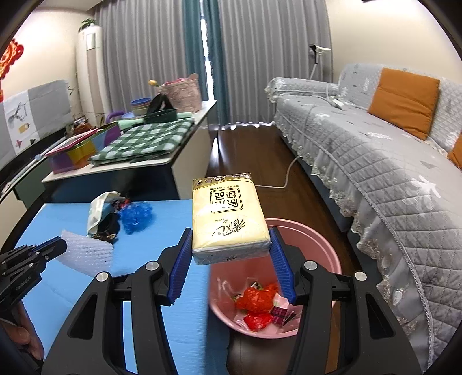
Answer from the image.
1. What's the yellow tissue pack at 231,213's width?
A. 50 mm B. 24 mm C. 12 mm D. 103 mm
A
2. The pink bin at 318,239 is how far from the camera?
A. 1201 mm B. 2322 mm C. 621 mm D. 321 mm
D
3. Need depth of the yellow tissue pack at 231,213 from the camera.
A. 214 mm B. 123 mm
B
